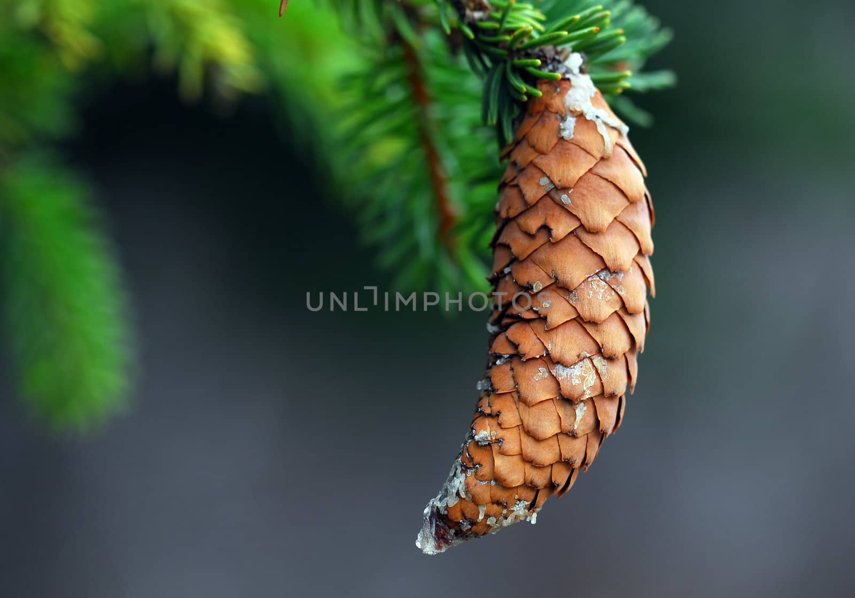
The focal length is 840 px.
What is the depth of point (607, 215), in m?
0.202
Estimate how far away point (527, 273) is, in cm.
20.1
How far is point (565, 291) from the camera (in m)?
0.198
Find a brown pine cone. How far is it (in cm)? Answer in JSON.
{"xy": [552, 315], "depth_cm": 19.6}
